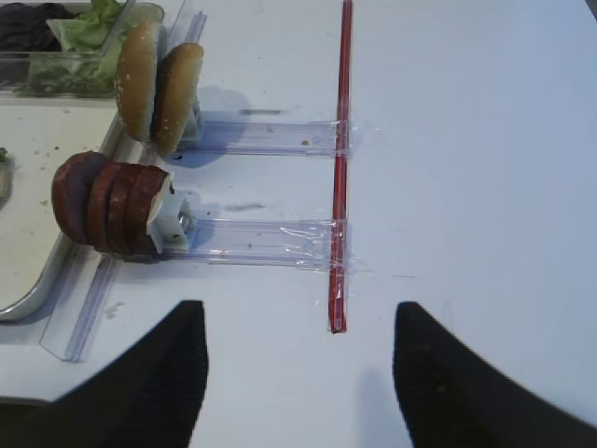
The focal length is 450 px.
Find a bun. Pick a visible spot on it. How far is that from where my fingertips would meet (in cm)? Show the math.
Where the fingertips would meet: pixel (300, 335), depth: about 11.9 cm
Bun: pixel (144, 47), depth: about 31.5 cm
Forward = object depth - fingertip depth = 31.5 - 11.9 = 19.6 cm
Right of the fingertips: about -10.8 cm
Down from the fingertips: about -14.5 cm
Straight-line distance = sqrt(forward^2 + right^2 + down^2) = sqrt(19.6^2 + (-10.8)^2 + (-14.5)^2) = 26.7 cm
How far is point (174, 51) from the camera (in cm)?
35.2
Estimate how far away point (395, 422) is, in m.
0.08
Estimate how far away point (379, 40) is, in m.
0.49
